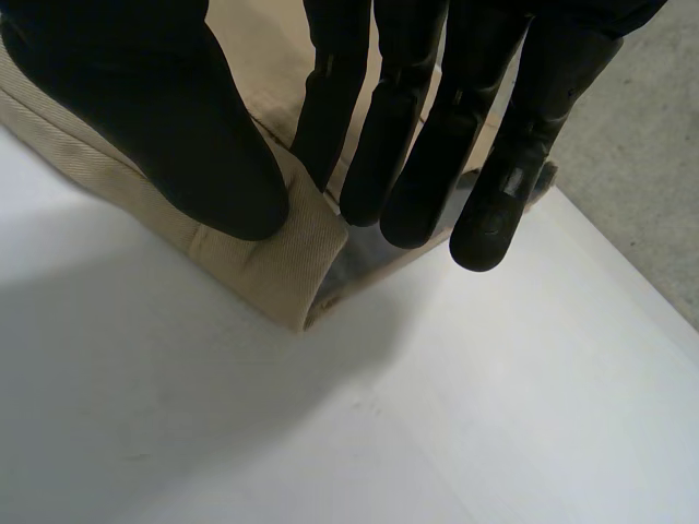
[request] How far does pixel x=606, y=268 lie from the point of view of this shot?
[reply] about 495 millimeters
[request] Checking: how far is pixel x=619, y=68 from my camera right now?
[reply] about 516 millimeters
[request] I'm wondering how far pixel x=619, y=68 is from pixel x=655, y=176.
[reply] about 139 millimeters
[request] How far is it from pixel x=672, y=54 over to pixel x=566, y=139?
[reply] about 136 millimeters
[request] Estimate how far pixel x=606, y=268 lies from pixel x=611, y=171 in the physical scene.
[reply] about 138 millimeters
[request] Checking: how far is pixel x=566, y=139 from my camera right now?
[reply] about 565 millimeters
